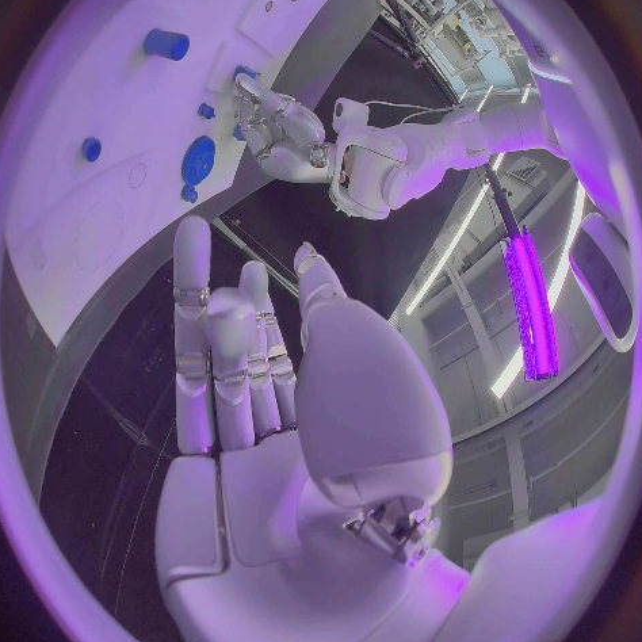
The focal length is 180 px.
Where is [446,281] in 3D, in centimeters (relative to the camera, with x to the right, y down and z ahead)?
(209.3, -53.1, 262.4)

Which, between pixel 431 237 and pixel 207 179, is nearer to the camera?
pixel 207 179

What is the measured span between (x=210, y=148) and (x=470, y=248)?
379.3 centimetres

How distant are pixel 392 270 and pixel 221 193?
1176 millimetres

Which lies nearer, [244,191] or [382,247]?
[244,191]

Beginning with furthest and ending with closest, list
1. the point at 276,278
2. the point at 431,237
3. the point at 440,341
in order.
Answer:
the point at 440,341
the point at 431,237
the point at 276,278

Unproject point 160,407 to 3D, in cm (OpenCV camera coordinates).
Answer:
(-58.0, 25.2, 47.9)

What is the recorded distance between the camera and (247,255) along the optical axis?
0.804m

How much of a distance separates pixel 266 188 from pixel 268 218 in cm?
13.8

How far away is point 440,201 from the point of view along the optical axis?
104.7 cm

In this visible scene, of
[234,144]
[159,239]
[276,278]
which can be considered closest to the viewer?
[159,239]

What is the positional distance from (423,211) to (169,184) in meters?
1.363

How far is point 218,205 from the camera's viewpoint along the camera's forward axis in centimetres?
33.0

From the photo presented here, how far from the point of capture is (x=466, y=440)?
130.0 centimetres

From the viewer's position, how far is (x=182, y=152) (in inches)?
5.61

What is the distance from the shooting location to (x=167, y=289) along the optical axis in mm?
611

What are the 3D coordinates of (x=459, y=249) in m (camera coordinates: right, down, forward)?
(2.572, -1.046, 2.732)

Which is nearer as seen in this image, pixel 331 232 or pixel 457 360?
pixel 331 232

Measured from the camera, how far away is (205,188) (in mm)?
241

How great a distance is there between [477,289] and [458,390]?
1.259 meters

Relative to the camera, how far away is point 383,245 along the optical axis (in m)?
1.149

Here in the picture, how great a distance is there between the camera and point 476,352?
2039 mm

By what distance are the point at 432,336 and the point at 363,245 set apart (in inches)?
91.21
